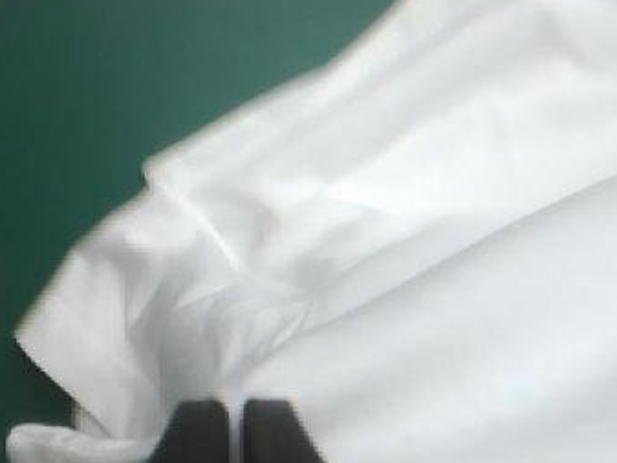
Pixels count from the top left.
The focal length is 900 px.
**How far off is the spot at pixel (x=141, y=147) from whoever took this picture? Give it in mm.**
It's 357 millimeters away.

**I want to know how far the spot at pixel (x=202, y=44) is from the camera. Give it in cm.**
That's 37.6 centimeters.

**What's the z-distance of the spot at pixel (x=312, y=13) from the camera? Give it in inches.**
Its depth is about 15.1 inches.

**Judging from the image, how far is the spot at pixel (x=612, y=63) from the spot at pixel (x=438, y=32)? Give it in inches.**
2.6 inches

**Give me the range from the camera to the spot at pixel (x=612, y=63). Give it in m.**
That's 0.354 meters.

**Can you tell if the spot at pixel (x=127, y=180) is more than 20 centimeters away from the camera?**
Yes

